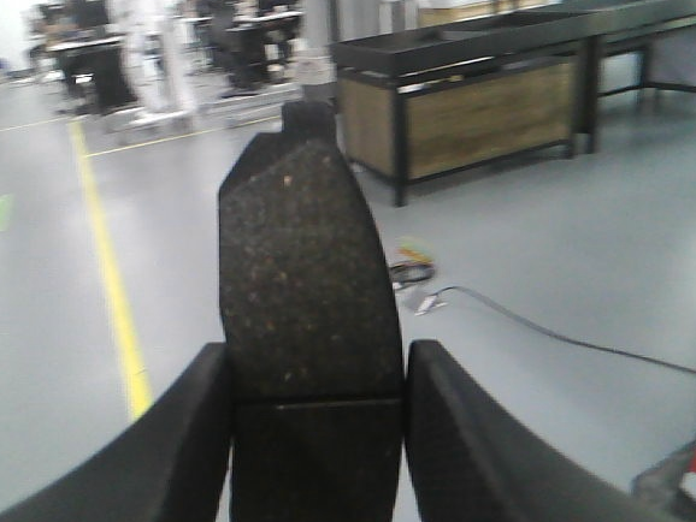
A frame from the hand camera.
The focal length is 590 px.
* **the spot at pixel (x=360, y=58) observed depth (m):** 2.8
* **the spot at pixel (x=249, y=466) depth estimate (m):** 0.1
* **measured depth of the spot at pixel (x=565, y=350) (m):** 1.8
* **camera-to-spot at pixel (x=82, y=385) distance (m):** 1.8
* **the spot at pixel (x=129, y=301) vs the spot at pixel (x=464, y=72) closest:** spot at pixel (x=129, y=301)
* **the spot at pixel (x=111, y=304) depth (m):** 2.3
